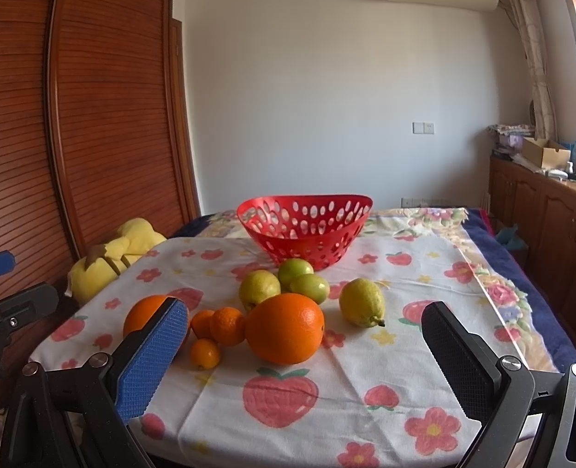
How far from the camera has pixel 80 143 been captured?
2.495 ft

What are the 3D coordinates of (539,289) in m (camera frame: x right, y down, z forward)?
(1.440, 0.352, 1.131)

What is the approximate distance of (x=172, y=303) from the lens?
4.11 inches

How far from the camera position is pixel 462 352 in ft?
0.234

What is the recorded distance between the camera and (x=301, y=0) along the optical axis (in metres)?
1.658

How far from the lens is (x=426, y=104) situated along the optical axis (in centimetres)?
178.0

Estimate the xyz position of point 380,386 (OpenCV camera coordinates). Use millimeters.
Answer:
(94, 161, 254)

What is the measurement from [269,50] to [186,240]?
6.241 ft

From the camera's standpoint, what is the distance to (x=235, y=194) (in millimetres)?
2458

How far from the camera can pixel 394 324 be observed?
0.339m

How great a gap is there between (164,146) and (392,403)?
137.9 centimetres

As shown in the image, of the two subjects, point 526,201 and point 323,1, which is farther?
point 323,1

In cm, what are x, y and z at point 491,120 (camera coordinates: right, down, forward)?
(158.6, -87.1, 166.1)

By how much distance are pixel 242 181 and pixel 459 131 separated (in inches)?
72.52

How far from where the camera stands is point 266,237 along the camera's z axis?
43.3 centimetres

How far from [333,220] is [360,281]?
0.853 feet

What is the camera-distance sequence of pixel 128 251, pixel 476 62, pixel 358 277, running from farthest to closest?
1. pixel 476 62
2. pixel 128 251
3. pixel 358 277

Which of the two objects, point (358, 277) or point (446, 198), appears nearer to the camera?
point (358, 277)

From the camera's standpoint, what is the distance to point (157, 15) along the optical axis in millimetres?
991

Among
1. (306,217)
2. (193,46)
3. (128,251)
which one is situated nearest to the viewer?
(306,217)

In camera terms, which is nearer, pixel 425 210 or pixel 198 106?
pixel 425 210

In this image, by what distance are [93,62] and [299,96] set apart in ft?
5.163

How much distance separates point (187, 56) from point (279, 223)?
2.283 m
